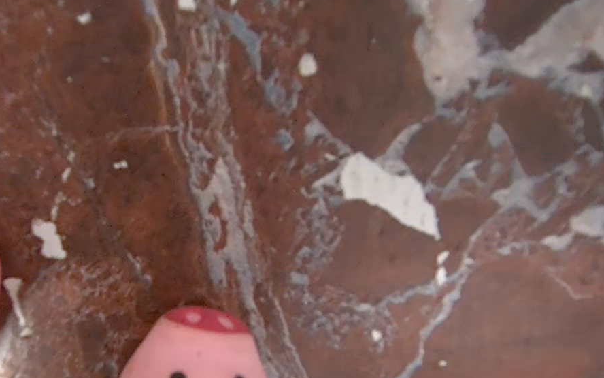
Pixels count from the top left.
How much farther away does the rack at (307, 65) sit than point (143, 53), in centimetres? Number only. No rack in view.
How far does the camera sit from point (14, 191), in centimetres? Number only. 8.0
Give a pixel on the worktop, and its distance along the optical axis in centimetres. (459, 321), 12.1 centimeters
